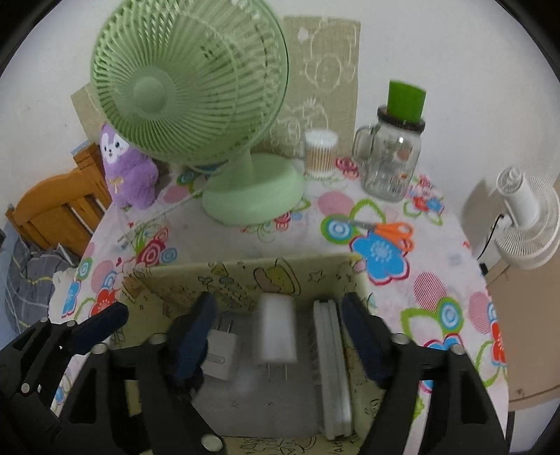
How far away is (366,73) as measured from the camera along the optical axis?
0.881ft

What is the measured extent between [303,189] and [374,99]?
22.6cm

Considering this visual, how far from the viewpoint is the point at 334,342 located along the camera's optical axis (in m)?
0.154

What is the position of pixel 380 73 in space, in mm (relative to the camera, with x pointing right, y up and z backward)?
(180, 293, -263)

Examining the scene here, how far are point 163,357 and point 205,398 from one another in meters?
0.152

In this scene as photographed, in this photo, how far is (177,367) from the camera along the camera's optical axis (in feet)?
0.206

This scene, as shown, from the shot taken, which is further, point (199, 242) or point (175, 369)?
point (199, 242)

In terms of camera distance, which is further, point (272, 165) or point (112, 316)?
point (272, 165)

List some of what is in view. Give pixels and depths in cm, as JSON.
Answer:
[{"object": "white charger", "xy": [218, 353], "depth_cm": 17.0}, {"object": "pale yellow cartoon-print box", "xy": [245, 276], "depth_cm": 15.8}]

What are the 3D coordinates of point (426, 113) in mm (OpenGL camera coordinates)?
(304, 259, -308)

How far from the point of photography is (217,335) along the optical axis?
18.0 centimetres

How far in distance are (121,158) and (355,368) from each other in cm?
43.5

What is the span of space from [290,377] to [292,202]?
0.773ft

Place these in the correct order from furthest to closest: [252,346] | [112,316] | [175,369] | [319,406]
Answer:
[252,346]
[319,406]
[112,316]
[175,369]

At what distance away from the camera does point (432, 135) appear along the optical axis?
344 mm

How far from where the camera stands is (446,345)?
0.557ft

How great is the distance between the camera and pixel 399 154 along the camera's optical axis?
245 mm

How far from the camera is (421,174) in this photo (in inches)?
14.11
